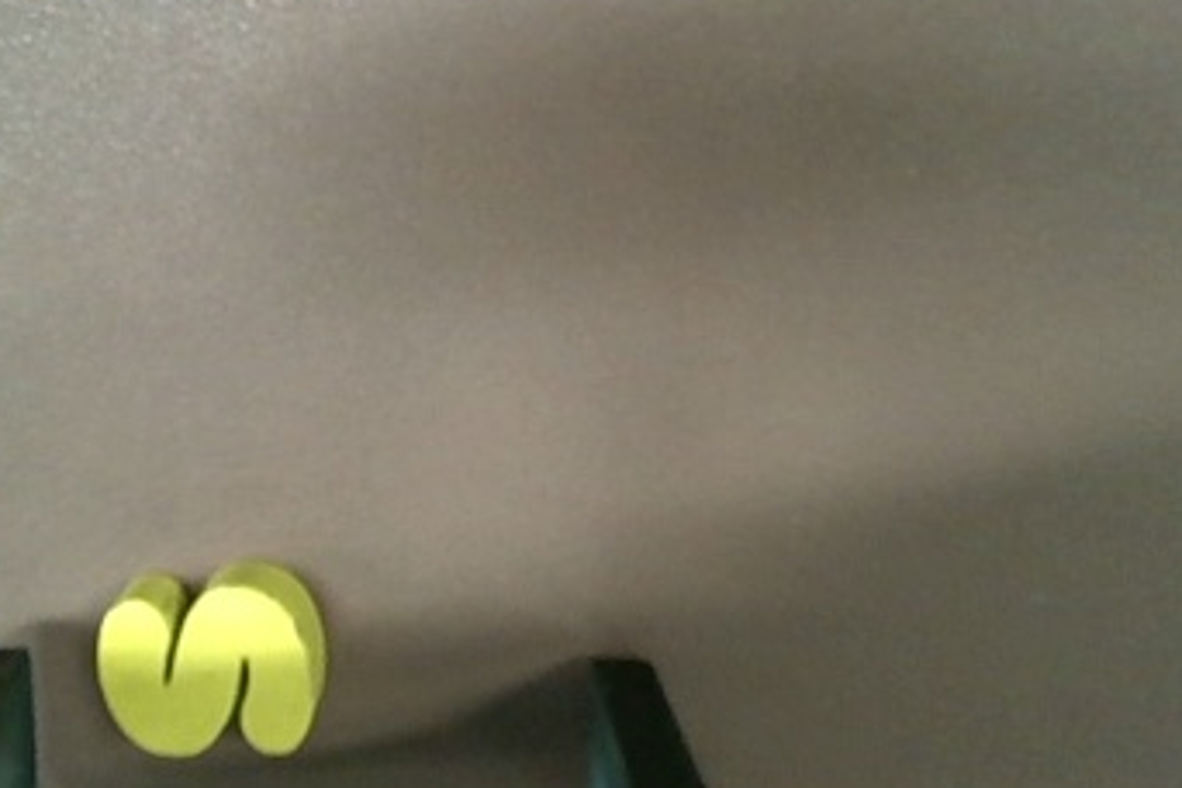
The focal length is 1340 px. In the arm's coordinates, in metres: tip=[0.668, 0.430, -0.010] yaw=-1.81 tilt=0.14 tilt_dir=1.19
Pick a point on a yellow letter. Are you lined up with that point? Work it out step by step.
Yellow letter: pixel (174, 665)
Spot straight below the gripper: (314, 716)
Gap right in the image ≈ -0.012 m
Gap up in the image ≈ 0.014 m
Image right, in the arm's axes = (cos(yaw), sin(yaw)) = (cos(-1.81), sin(-1.81)) = (-0.237, -0.972)
Image up, in the arm's axes = (-sin(yaw), cos(yaw)) = (0.972, -0.237)
Move = gap right × image right + gap up × image up = -0.012 × (-0.237, -0.972) + 0.014 × (0.972, -0.237) = (0.016, 0.008) m
Goal = tip + move = (0.668, 0.430) + (0.016, 0.008) = (0.684, 0.438) m
Length of the move = √(0.016² + 0.008²) = 0.018 m
Lined up (within 0.02 m)? 0.018 < 0.02, so yes
